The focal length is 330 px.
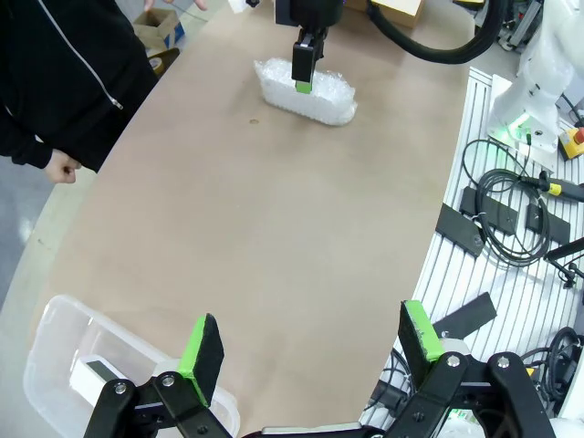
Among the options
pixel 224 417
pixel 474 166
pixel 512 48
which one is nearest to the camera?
pixel 224 417

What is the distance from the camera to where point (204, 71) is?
61.2 centimetres

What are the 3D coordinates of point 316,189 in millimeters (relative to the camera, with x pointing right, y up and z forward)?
(40, 53, 531)

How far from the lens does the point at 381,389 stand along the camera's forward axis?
1.783ft

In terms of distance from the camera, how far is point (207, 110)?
0.58 meters

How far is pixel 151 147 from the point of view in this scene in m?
0.56

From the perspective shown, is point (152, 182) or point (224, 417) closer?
point (224, 417)

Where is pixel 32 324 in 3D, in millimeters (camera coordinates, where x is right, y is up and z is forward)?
(-503, -198, 477)

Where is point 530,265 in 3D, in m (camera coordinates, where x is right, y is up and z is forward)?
(0.530, -0.095, 0.594)

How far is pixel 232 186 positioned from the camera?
53.7 cm

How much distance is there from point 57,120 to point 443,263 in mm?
869

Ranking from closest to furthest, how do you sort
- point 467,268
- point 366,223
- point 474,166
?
point 366,223, point 467,268, point 474,166

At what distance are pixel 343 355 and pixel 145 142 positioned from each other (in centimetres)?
50.5

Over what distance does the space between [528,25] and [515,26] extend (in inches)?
5.74

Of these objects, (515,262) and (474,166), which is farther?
(474,166)

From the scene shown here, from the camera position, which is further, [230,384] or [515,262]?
[515,262]

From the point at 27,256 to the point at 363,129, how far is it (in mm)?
1917

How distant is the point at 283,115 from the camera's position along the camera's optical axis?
1.877 ft

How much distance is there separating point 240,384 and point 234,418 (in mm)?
102

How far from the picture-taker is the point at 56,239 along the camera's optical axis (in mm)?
1486

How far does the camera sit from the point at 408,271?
490 mm

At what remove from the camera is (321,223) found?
1.691 ft

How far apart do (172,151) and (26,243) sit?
1648 mm
